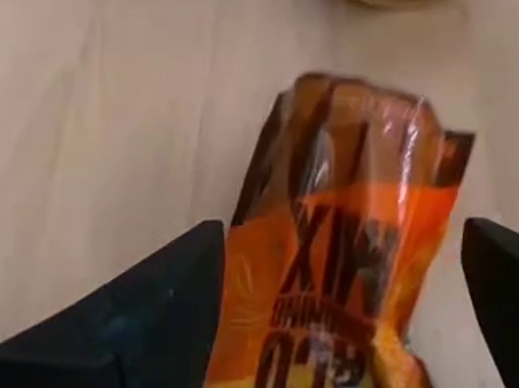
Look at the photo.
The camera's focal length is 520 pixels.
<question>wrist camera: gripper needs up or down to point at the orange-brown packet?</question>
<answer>Down.</answer>
